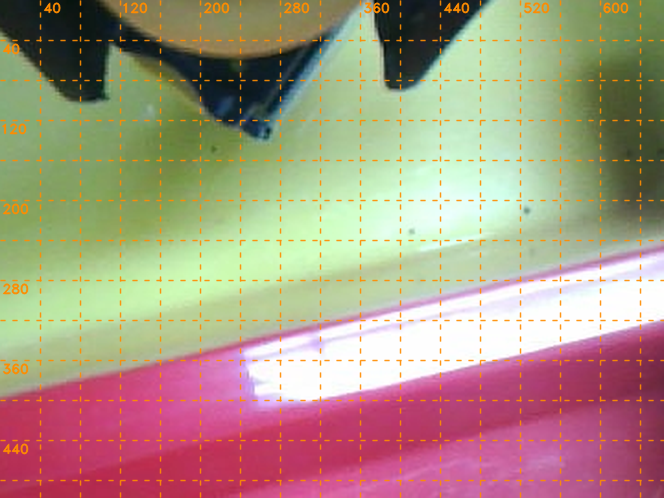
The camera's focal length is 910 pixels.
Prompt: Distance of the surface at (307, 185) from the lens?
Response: 18 cm

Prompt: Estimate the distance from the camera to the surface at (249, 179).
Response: 18 cm

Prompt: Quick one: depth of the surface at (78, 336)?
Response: 16 cm

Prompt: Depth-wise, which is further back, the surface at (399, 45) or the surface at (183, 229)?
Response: the surface at (183, 229)

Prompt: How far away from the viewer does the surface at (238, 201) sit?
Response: 18 cm

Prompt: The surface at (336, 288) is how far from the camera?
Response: 17 cm

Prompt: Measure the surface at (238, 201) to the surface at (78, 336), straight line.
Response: 4 cm

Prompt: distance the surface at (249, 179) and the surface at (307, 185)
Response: 1 cm

